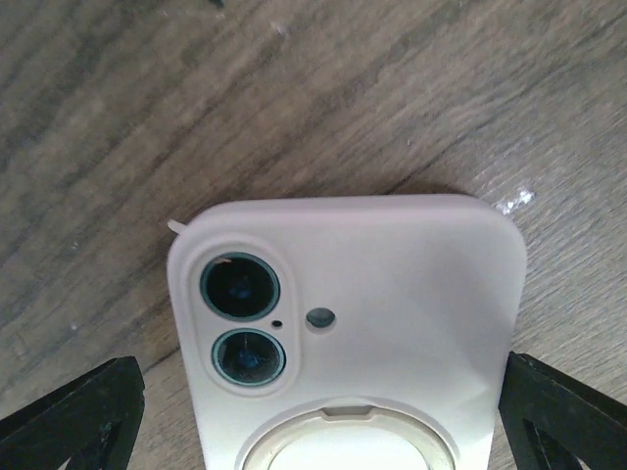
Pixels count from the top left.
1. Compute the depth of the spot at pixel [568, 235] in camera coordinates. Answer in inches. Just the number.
3.5
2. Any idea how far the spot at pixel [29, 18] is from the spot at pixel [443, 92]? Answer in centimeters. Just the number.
8.2
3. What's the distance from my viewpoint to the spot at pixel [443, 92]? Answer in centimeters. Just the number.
7.9
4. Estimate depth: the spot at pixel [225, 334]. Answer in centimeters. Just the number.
8.3
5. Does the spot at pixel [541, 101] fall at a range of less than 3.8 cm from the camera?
no
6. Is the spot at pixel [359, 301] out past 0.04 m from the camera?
yes
